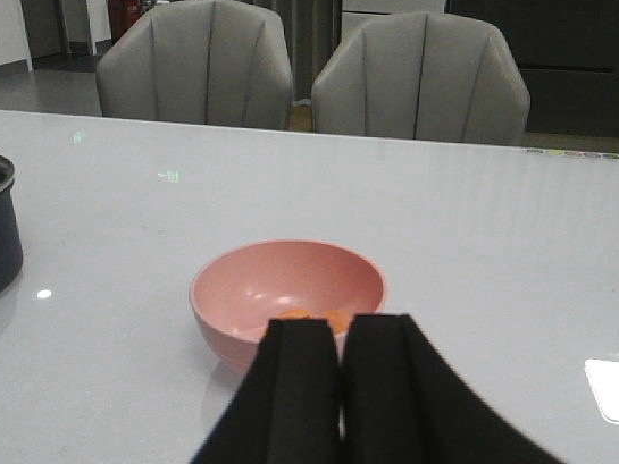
Q: Calculate the distance from the spot at pixel (x=207, y=273) to the spot at pixel (x=291, y=314). (in millimeters) Tell me briefly.
A: 72 mm
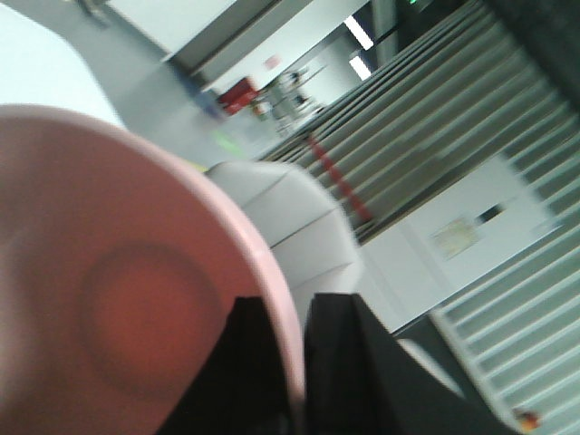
Q: Calculate the distance from the spot at pixel (x=26, y=141) to the spot at pixel (x=499, y=215). (in millimeters) Tell me briefly.
A: 2991 mm
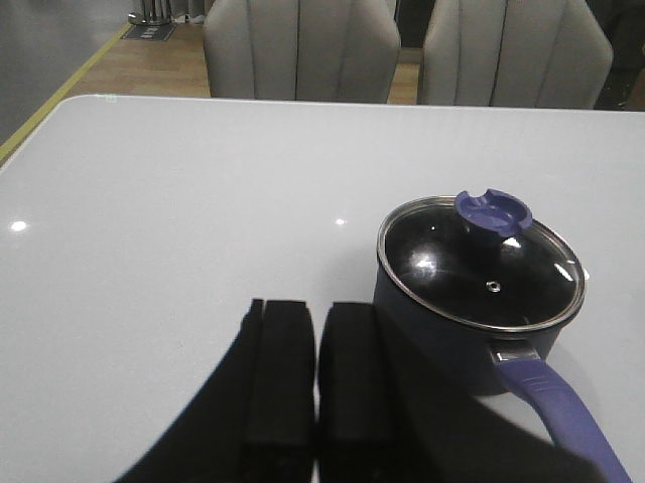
Q: Calculate the distance from the spot at pixel (x=286, y=223) to the spot at pixel (x=385, y=145). (in millimeters) Tell me briefly.
A: 259 mm
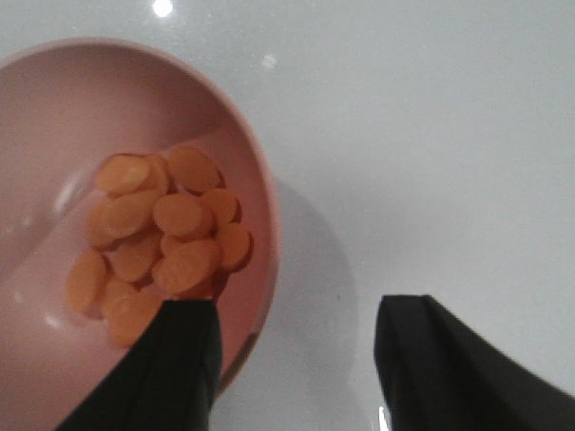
Q: Calculate the distance from the spot at pixel (x=402, y=414) to the spot at pixel (x=27, y=243). (in millimeters) Tell me briefly.
A: 186 mm
